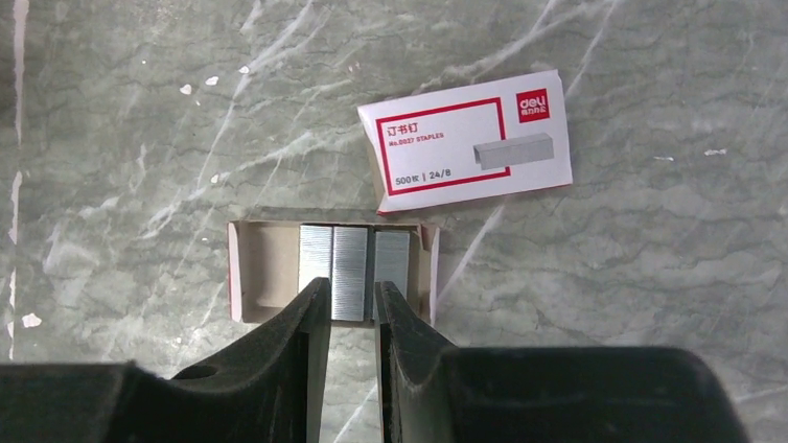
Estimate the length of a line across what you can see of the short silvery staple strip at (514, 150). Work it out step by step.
Actual size ≈ 2.6 cm
Endpoints: (476, 158), (552, 144)
Size in pixels = √((552 - 476)² + (158 - 144)²) = 77 px
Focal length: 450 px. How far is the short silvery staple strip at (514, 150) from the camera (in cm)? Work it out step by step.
Depth = focal length · actual size / size in pixels = 450 · 2.6 / 77 = 15.2 cm
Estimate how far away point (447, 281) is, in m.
0.17
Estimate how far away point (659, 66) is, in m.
0.16
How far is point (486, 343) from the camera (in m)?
0.18
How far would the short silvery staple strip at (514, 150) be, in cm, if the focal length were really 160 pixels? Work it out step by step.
Depth = focal length · actual size / size in pixels = 160 · 2.6 / 77 = 5.4 cm
